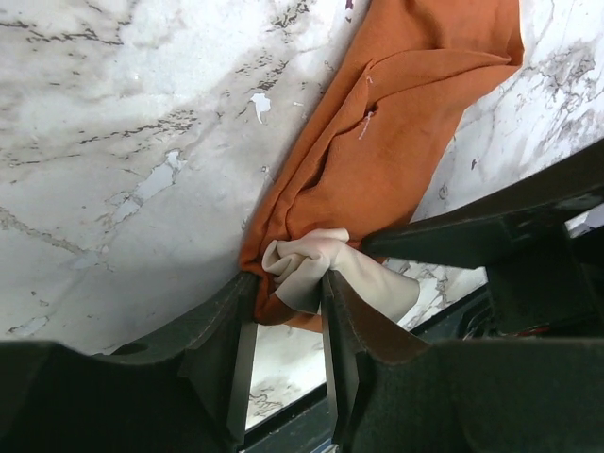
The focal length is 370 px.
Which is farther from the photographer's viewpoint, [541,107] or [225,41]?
[541,107]

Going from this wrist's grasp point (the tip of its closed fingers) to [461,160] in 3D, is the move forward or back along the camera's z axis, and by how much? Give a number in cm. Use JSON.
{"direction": "forward", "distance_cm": 7.8}

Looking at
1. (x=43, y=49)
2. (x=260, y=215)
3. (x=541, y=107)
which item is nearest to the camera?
(x=43, y=49)

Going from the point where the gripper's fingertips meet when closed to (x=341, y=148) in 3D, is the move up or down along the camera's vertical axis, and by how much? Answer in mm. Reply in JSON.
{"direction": "up", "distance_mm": 50}

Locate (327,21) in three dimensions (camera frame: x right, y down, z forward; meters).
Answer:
(0.008, -0.070, 0.123)

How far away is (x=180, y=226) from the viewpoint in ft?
0.398

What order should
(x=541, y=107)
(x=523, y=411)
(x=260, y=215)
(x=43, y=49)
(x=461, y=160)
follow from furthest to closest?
1. (x=541, y=107)
2. (x=461, y=160)
3. (x=260, y=215)
4. (x=43, y=49)
5. (x=523, y=411)

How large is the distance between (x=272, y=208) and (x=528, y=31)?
18.8cm

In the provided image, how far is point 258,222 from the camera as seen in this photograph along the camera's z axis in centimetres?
14.0

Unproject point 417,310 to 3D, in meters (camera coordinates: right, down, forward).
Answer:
(0.088, 0.063, 0.290)

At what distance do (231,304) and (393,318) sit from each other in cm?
10.0

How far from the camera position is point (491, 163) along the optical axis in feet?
0.840

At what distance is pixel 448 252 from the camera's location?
0.182 m

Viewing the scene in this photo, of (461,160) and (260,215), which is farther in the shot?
(461,160)

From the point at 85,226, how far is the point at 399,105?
120mm

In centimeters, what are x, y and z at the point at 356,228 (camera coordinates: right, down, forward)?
(2.3, -0.1, 16.9)

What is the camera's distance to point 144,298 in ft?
0.410

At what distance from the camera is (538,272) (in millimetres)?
176

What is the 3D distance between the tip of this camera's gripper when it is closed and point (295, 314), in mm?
16

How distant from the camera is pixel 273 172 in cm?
13.6

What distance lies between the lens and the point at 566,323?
0.163 meters

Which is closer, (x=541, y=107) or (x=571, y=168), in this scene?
(x=571, y=168)

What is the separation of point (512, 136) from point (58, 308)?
11.13 inches

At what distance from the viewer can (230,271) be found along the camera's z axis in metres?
0.145

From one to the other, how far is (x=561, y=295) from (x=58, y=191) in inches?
7.68

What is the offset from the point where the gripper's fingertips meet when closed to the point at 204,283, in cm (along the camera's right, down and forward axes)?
(-3.1, 0.1, -1.0)

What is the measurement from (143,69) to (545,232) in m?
0.171
